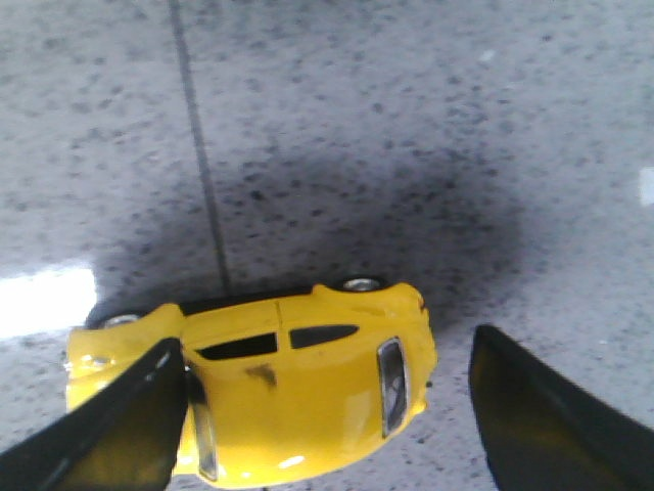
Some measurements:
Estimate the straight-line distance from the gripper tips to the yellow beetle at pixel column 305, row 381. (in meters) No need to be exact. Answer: 0.01
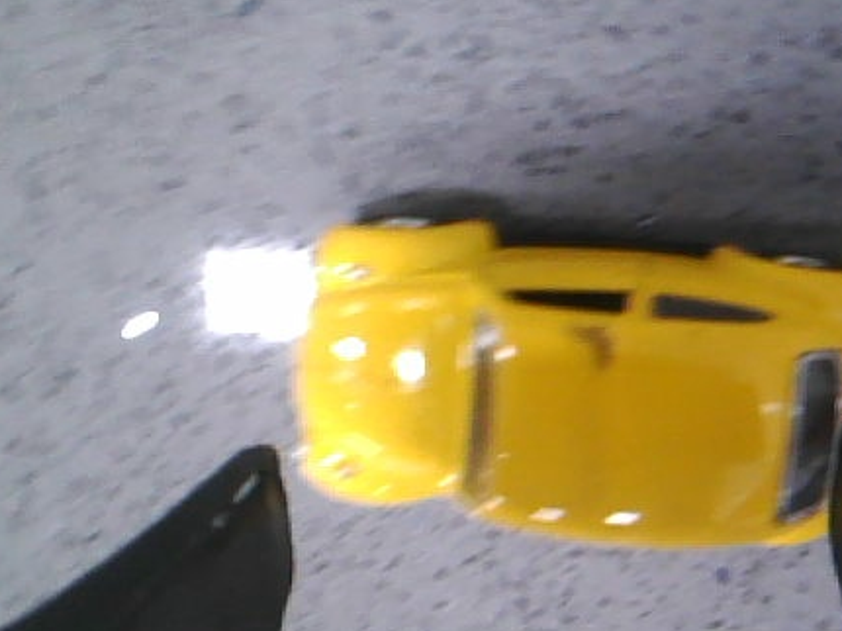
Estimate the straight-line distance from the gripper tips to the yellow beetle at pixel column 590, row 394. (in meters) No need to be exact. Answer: 0.03
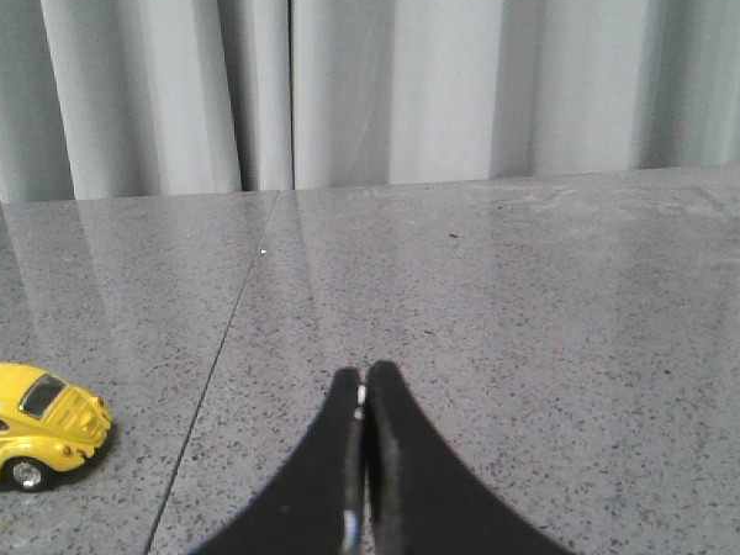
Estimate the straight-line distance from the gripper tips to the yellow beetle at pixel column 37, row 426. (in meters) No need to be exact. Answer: 0.19
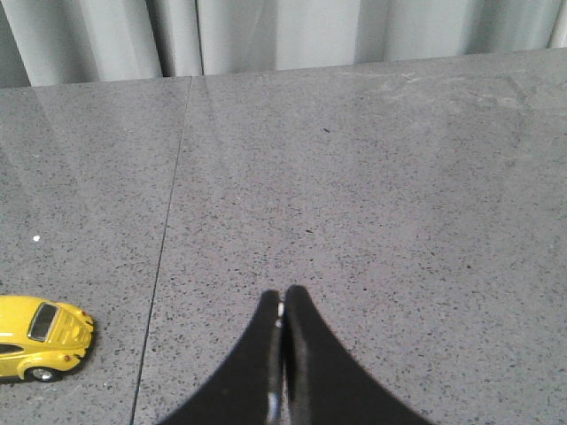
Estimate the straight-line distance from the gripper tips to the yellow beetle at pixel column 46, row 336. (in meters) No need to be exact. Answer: 0.21
